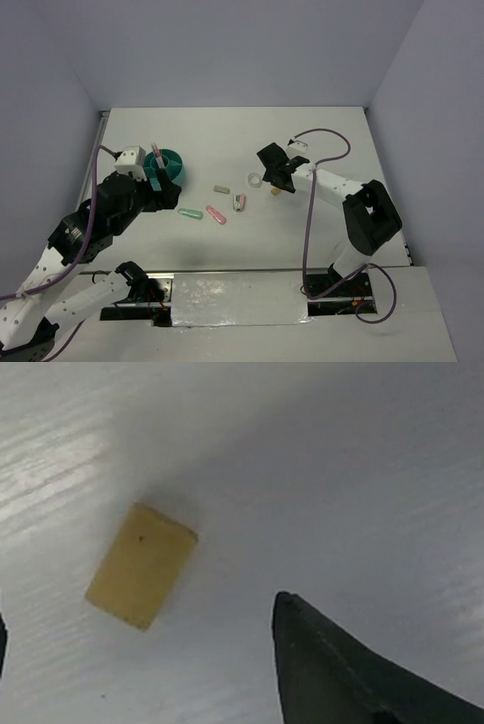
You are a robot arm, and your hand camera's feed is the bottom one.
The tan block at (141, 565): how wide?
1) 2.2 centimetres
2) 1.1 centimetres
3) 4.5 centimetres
1
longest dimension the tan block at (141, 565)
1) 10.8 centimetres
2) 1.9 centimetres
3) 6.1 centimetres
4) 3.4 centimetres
4
